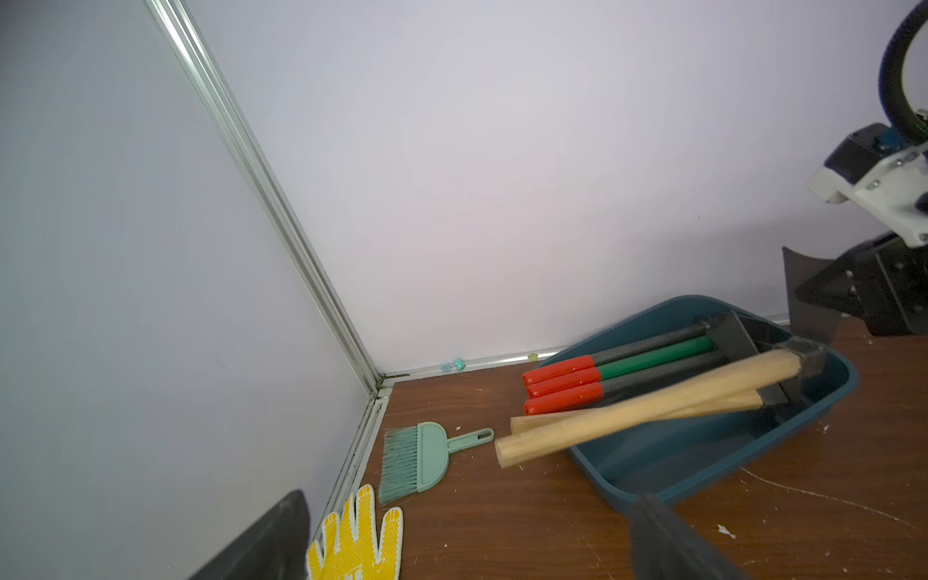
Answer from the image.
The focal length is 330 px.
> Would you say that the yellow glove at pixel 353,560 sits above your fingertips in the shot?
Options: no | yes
no
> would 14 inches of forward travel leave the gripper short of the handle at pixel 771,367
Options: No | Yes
No
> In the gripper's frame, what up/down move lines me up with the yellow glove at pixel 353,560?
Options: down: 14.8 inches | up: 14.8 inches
down: 14.8 inches
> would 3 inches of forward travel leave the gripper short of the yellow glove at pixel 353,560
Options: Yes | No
Yes
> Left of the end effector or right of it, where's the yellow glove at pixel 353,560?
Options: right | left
left
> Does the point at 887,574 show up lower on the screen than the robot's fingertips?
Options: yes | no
yes
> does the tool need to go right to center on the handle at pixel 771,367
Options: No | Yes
Yes
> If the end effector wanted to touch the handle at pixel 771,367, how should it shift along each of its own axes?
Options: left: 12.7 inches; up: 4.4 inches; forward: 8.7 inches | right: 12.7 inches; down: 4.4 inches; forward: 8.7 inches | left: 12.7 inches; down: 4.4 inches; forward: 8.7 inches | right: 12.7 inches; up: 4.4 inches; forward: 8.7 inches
right: 12.7 inches; down: 4.4 inches; forward: 8.7 inches
